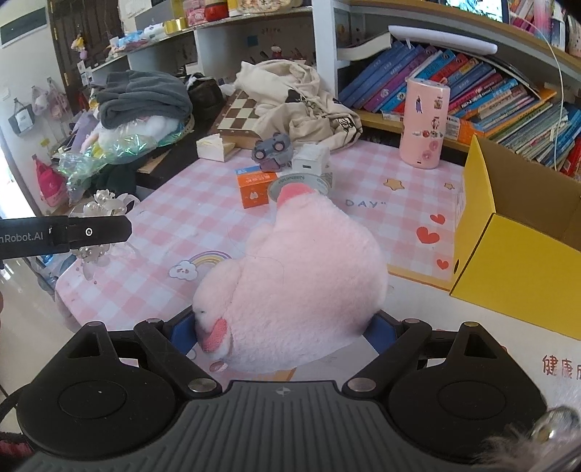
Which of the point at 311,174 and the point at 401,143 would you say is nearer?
the point at 311,174

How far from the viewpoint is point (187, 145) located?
55.2 cm

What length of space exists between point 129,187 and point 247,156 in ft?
0.864

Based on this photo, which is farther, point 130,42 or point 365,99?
point 130,42

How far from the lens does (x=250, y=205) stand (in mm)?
402

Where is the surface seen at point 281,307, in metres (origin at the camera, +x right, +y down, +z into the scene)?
(0.000, 0.025, 0.104)

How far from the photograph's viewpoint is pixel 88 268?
0.511 feet

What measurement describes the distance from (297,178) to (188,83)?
0.439m

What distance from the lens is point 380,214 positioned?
1.218 feet

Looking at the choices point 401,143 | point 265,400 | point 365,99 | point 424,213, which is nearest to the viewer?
point 265,400

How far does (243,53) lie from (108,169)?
641 millimetres

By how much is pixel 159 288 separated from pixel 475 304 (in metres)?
0.376

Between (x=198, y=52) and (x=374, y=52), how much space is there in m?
0.522

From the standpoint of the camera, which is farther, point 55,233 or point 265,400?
point 55,233

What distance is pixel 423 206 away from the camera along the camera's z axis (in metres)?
0.377

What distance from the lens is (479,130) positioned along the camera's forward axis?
17.06 inches

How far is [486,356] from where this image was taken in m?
0.064

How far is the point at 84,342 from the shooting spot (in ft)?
0.221

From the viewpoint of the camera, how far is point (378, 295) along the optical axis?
10.9 centimetres

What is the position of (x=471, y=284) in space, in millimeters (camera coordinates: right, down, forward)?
(201, 45, 235)

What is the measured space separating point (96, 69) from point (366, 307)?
1.478 meters

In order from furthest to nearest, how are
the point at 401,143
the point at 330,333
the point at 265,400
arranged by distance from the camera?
the point at 401,143
the point at 330,333
the point at 265,400

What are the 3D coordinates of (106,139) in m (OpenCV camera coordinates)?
(-0.367, -0.217, 0.455)
